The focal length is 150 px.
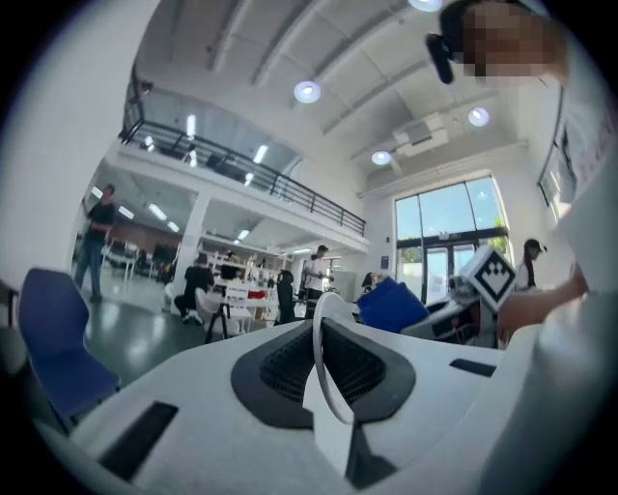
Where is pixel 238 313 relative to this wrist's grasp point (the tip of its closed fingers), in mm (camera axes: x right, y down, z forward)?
(-1121, 923, 1786)

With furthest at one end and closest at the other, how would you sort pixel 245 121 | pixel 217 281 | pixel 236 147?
pixel 236 147 > pixel 245 121 > pixel 217 281

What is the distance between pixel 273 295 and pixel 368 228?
172.03 inches

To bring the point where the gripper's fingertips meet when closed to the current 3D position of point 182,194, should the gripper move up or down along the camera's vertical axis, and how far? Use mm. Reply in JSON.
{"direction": "up", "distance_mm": 1356}

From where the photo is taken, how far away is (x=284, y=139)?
3.838m

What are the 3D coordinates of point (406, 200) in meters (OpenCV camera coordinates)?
(3.520, -1.786, 4.929)

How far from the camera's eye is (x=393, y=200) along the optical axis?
5141mm

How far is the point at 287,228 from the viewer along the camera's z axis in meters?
4.324

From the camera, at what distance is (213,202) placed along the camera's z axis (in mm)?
3146

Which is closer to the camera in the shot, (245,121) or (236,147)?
(245,121)

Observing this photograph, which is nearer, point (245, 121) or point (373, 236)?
point (245, 121)

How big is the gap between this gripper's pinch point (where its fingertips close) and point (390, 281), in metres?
0.160

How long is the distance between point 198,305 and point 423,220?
591.3 centimetres

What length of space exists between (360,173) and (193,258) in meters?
6.673

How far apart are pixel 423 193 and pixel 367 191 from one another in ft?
7.063

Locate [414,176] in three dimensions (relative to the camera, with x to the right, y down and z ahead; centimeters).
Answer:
(331.7, -233.6, 398.9)

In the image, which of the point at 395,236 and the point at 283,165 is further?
the point at 283,165

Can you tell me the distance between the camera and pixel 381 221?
5.315 m

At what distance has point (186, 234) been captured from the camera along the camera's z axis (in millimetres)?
2199

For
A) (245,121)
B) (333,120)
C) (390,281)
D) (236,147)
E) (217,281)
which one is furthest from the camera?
(236,147)

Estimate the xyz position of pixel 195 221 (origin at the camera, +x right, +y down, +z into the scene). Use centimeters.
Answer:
(-224.9, -48.2, 231.5)

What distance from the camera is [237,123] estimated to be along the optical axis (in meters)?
3.749

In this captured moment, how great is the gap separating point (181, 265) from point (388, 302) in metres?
3.142

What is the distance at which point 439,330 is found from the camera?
156mm

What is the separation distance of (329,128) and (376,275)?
5336mm

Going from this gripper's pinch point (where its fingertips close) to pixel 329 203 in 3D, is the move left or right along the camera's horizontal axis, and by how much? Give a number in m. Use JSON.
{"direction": "right", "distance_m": 0.526}

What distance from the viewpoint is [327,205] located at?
182.81 inches
